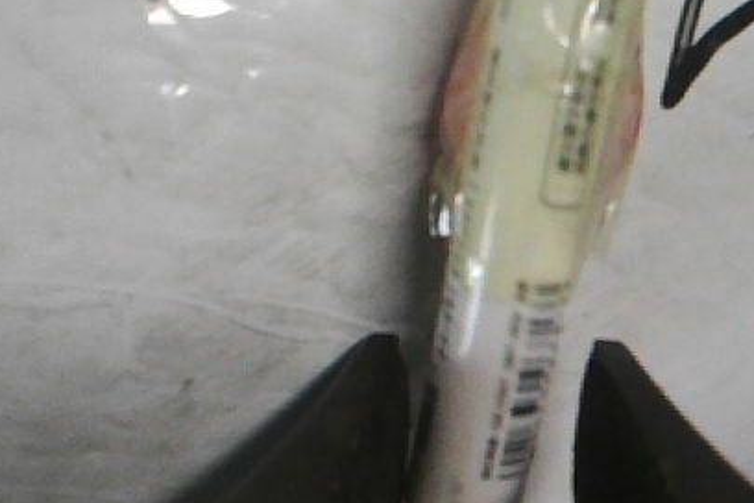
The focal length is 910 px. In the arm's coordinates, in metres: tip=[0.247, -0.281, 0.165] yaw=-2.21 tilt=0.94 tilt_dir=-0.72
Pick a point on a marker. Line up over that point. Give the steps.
Marker: pixel (544, 185)
Spot straight below the gripper: (488, 405)
Gap right in the image: about 0.002 m
Gap up in the image: about 0.017 m
Image right, in the arm's axes = (cos(yaw), sin(yaw)) = (cos(-2.21), sin(-2.21)) = (-0.597, -0.803)
Image up, in the arm's axes = (-sin(yaw), cos(yaw)) = (0.803, -0.597)
Move = gap right * image right + gap up * image up = 0.002 * (-0.597, -0.803) + 0.017 * (0.803, -0.597) = (0.012, -0.012) m
Target = tip + move = (0.247, -0.281) + (0.012, -0.012) = (0.259, -0.293) m
Distance to move = sqrt(0.012^2 + (-0.012)^2) = 0.017 m
Lined up already (within 0.02 m)? 0.017 < 0.02, so yes
